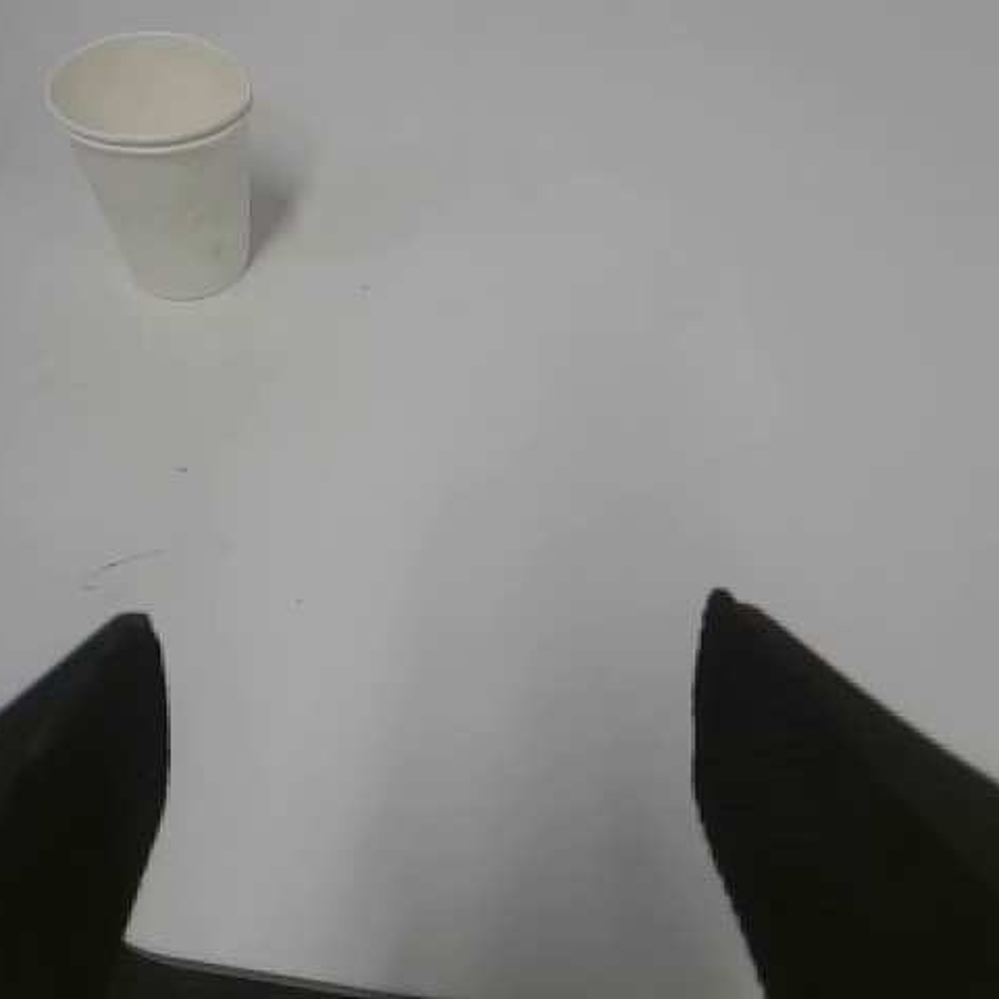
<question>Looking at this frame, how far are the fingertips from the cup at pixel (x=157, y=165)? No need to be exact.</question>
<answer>304 millimeters</answer>
